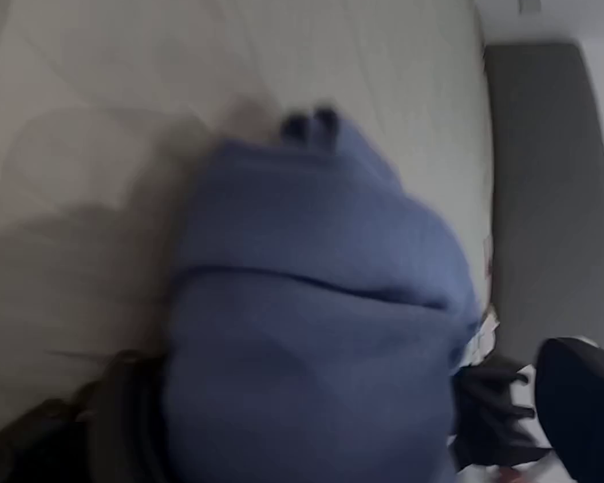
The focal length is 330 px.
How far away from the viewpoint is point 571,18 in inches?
32.91

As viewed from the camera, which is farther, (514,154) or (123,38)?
(514,154)

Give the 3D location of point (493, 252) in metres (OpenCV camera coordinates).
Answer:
(0.675, 0.057, 1.022)

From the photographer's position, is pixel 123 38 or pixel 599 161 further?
pixel 599 161

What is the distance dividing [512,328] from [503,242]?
316 millimetres

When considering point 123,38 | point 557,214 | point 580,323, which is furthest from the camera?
point 557,214

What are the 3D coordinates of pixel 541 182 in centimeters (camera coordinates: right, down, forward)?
(87.7, -20.2, 95.6)

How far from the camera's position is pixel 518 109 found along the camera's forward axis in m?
1.042

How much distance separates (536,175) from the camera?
971mm

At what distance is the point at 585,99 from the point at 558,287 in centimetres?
81.6

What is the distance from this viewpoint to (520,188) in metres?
1.001

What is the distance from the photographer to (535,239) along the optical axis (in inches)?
37.12

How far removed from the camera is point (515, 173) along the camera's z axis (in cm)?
101.8

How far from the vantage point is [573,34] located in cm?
90.6

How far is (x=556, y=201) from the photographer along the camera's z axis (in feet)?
3.005

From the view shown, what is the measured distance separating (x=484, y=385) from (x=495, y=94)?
1.356 meters

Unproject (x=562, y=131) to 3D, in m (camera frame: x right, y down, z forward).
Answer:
(1.003, -0.414, 0.929)

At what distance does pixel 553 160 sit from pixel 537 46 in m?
0.628

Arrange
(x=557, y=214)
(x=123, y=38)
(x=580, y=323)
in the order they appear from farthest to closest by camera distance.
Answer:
(x=557, y=214) → (x=580, y=323) → (x=123, y=38)

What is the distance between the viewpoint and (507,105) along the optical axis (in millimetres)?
1070

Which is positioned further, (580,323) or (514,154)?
(514,154)

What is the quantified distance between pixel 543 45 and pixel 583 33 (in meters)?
0.230

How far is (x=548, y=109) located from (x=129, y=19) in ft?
4.779
